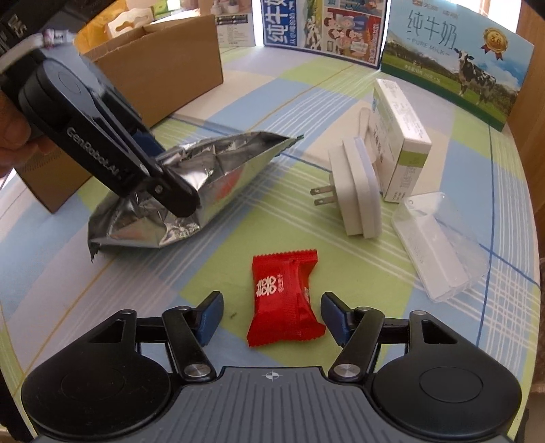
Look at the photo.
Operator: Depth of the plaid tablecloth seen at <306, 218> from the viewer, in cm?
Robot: 21.1 cm.
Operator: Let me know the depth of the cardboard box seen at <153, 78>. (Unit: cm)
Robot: 26.3 cm.
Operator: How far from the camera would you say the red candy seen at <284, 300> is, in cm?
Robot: 14.5 cm.
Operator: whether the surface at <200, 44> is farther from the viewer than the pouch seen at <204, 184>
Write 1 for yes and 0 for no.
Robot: 1
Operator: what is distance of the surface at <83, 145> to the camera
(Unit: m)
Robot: 0.087 m.
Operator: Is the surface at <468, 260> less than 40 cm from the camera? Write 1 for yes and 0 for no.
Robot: 1
